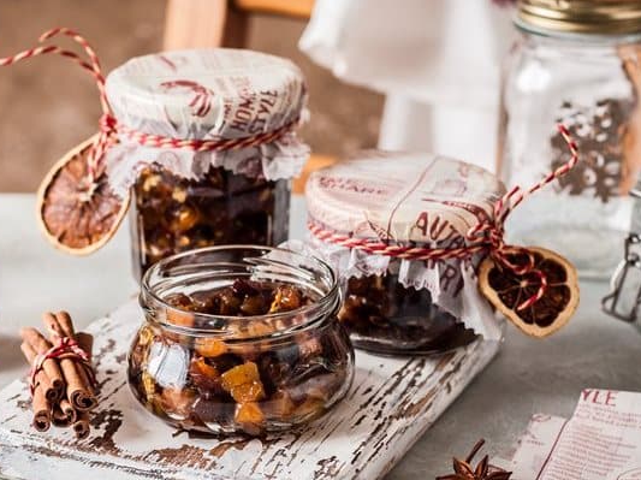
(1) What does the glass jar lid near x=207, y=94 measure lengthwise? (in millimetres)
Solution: Looks like 87 millimetres.
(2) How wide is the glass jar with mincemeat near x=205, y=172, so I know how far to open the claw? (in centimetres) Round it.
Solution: It measures about 8 centimetres.
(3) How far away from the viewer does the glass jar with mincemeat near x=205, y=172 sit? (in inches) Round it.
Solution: Somewhere near 36 inches.
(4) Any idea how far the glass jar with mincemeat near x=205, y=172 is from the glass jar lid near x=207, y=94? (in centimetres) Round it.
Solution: approx 3 centimetres
